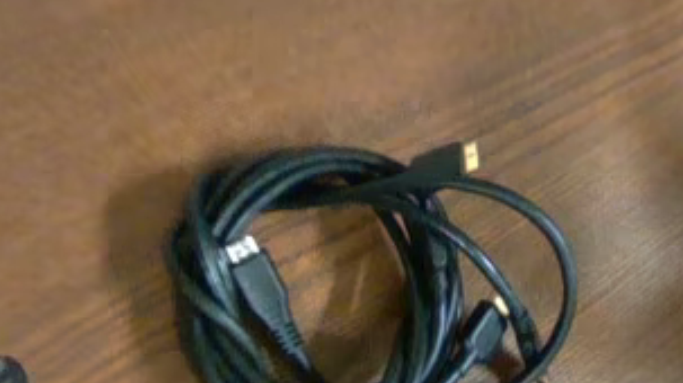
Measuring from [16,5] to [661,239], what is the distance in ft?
0.977

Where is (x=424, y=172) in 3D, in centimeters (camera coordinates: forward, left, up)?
(27.3, -3.2, 0.7)

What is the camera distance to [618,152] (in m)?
0.345

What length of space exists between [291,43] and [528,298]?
0.492 ft

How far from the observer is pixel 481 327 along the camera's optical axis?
0.274 m

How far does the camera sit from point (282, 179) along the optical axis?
27.9 cm

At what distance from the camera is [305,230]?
296mm

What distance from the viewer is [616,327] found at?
318mm

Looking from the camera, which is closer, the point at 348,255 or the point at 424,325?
the point at 424,325

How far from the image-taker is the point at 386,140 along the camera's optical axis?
12.44 inches

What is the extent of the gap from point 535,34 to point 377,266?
145 mm

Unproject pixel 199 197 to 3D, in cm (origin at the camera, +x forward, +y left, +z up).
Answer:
(27.4, 5.1, -0.2)

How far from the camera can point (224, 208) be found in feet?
0.885

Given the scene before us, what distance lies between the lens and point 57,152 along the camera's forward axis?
0.926ft

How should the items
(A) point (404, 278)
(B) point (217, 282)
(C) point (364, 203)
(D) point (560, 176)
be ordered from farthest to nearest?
1. (D) point (560, 176)
2. (A) point (404, 278)
3. (C) point (364, 203)
4. (B) point (217, 282)

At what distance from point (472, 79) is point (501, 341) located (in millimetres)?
119

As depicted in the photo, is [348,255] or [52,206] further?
[348,255]

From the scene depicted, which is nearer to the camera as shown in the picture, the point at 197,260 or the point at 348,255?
the point at 197,260

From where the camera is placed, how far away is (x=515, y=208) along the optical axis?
29.2 centimetres

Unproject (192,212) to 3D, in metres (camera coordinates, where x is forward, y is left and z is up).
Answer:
(0.267, 0.052, -0.007)

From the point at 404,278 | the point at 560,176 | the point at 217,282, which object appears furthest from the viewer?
the point at 560,176

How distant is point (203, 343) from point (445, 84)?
0.513 feet

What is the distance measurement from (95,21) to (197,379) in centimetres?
14.7
